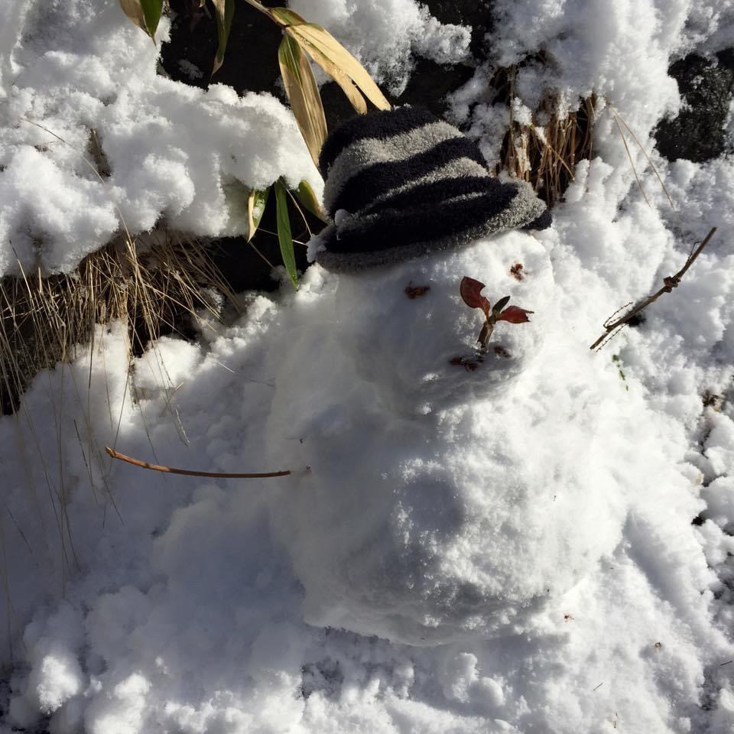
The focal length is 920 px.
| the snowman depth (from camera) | 96 cm |
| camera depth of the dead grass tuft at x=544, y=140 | 119 cm |
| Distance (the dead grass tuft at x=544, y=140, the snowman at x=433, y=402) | 44 cm |
